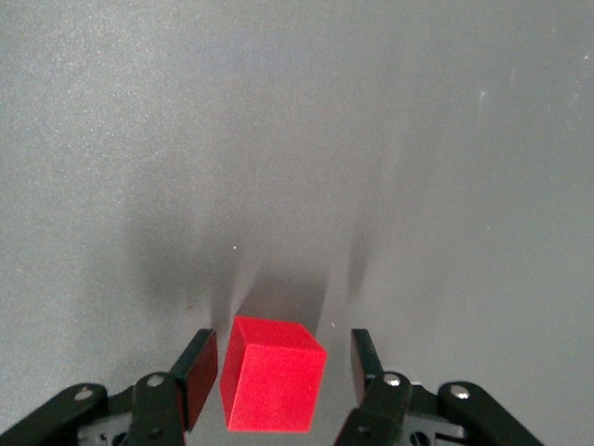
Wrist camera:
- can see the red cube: 1
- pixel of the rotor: not in the image
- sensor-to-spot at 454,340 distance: 21 cm
